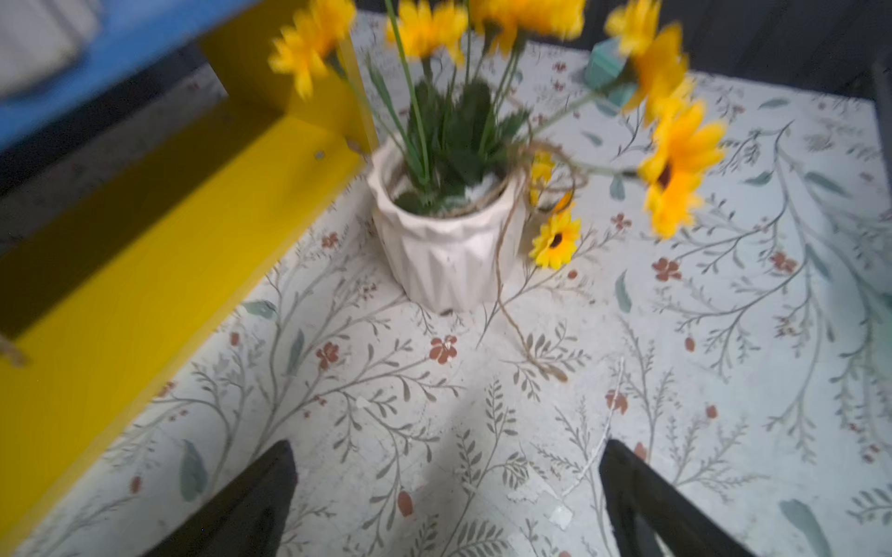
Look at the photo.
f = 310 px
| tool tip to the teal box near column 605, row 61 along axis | 29.9 centimetres |
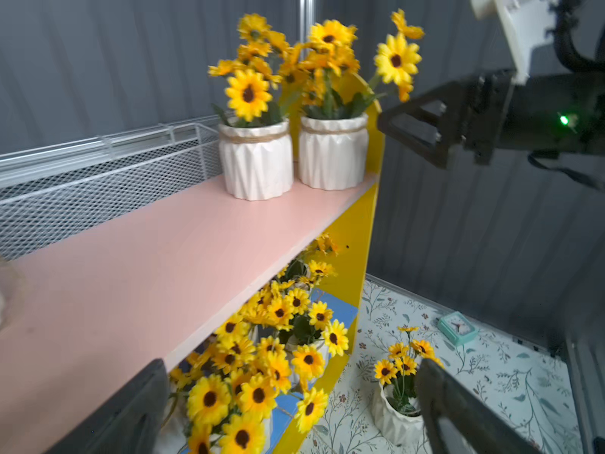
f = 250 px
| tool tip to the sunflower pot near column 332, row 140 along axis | 24.9 centimetres |
